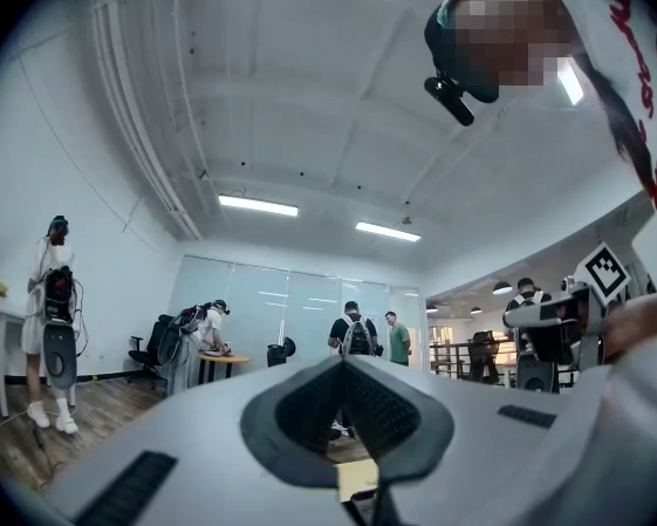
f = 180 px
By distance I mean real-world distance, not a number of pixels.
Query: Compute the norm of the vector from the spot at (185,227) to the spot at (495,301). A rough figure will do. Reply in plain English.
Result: Straight-line distance, the spot at (185,227) to the spot at (495,301): 7.3 m.
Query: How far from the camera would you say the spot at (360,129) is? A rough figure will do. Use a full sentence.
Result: The spot at (360,129) has a depth from the camera of 2.1 m.
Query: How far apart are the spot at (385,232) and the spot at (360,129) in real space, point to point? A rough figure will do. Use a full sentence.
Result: The spot at (385,232) and the spot at (360,129) are 1.6 m apart.
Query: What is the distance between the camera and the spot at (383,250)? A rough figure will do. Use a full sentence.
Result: From the viewpoint of this photo, the spot at (383,250) is 4.0 m away.
